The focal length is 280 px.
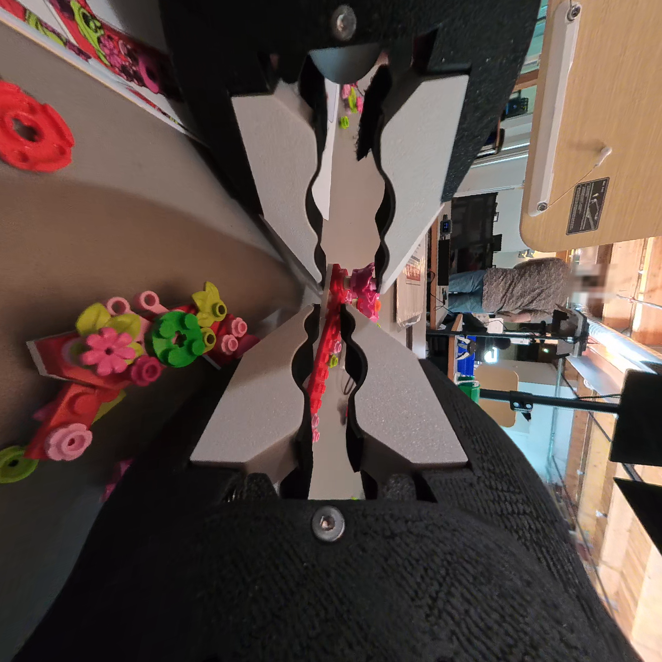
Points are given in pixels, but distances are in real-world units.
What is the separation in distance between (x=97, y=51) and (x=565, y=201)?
1.704 ft

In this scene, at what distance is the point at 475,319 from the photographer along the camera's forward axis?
9.879 feet

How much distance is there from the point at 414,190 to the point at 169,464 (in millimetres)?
116

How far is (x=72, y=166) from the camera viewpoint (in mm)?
71

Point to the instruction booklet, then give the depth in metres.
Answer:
[107,46], 0.074 metres

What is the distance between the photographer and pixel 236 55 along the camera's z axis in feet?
0.246

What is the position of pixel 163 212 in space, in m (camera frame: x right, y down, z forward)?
(-0.055, -0.039, 0.092)

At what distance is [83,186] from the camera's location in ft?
0.239

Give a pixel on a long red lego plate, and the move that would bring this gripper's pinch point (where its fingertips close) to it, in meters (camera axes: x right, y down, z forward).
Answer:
(322,365), offset (-0.004, 0.031, -0.011)

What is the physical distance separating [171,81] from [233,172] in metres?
0.031

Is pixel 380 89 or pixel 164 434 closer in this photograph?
pixel 164 434

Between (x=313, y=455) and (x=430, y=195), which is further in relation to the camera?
(x=313, y=455)

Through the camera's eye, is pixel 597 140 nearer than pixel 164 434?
No

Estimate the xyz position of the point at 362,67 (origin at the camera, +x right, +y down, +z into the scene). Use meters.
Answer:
(0.011, -0.089, 0.094)

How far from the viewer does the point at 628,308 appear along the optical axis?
469.4cm

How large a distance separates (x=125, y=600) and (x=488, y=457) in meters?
0.072

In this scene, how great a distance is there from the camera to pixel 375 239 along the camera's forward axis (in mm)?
278

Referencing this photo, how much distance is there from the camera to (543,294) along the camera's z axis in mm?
2362

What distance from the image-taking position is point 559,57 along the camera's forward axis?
0.308 meters
